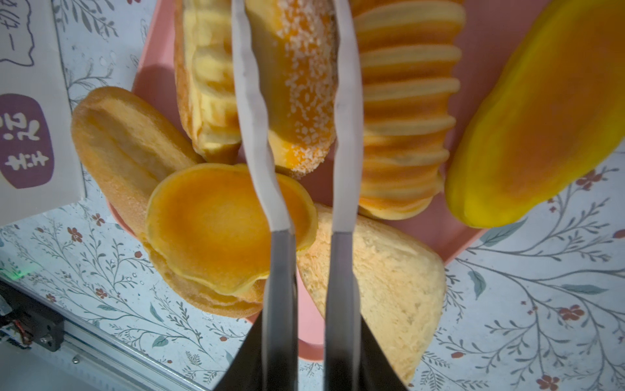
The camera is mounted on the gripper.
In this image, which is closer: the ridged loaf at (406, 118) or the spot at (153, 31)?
The ridged loaf at (406, 118), by the look of it.
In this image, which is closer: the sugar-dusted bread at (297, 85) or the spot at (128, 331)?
The sugar-dusted bread at (297, 85), by the look of it.
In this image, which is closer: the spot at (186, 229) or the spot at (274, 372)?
The spot at (274, 372), by the look of it.
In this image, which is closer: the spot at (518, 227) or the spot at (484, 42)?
The spot at (484, 42), by the look of it.
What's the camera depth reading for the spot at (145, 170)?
145 millimetres or so.
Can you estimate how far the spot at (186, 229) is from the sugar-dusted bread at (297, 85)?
Looks like 90 millimetres.
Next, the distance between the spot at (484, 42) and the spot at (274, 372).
Looks like 186 millimetres.
